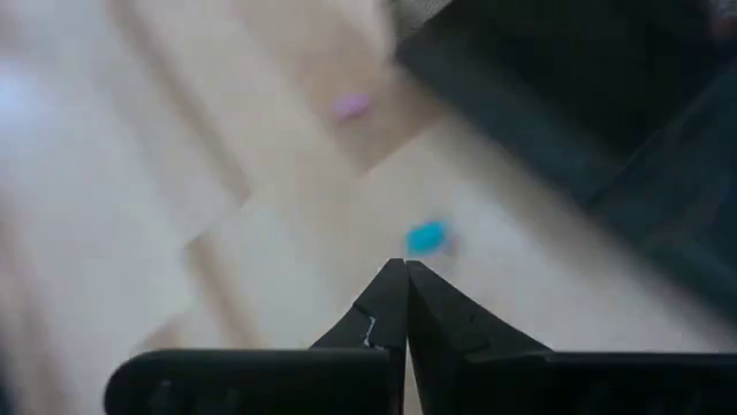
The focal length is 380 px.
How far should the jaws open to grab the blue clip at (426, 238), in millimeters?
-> 17 mm
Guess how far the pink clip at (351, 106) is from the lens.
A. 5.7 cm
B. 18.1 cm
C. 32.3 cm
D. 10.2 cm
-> B. 18.1 cm
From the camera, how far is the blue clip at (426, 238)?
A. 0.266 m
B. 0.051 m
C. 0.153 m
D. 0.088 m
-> C. 0.153 m
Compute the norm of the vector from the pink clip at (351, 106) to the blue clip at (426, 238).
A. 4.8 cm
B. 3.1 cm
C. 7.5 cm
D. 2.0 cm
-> C. 7.5 cm
